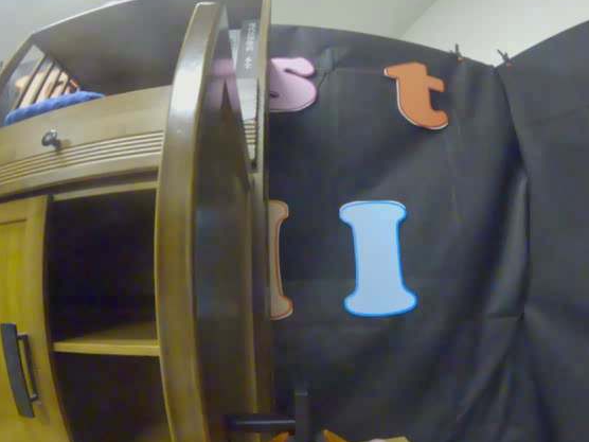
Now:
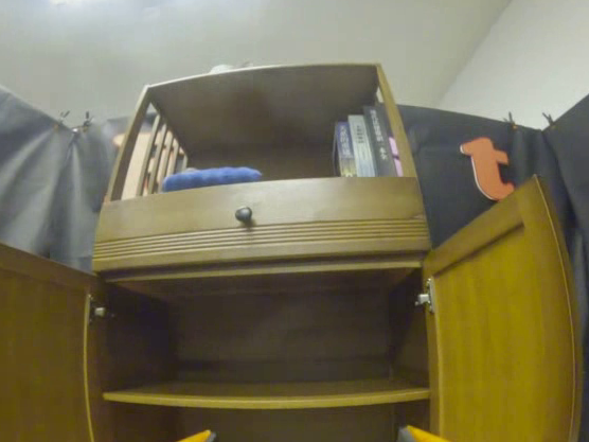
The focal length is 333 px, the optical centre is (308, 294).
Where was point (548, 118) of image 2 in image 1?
[503, 55]
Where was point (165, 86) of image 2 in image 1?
[52, 28]
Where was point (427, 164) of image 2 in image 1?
[338, 84]
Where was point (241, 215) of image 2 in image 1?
[48, 139]
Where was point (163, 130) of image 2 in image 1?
[49, 66]
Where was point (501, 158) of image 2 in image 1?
[435, 85]
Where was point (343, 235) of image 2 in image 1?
[143, 148]
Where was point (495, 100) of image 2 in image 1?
[451, 37]
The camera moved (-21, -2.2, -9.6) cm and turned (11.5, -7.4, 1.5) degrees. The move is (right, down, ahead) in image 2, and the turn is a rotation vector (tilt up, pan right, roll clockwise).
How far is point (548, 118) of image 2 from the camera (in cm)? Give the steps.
Match in image 1: (503, 55)
Lens distortion: too large to triangulate
Estimated depth ≈ 101.2 cm
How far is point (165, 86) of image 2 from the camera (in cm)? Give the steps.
Match in image 1: (52, 28)
Lens distortion: too large to triangulate
Estimated depth ≈ 65.7 cm
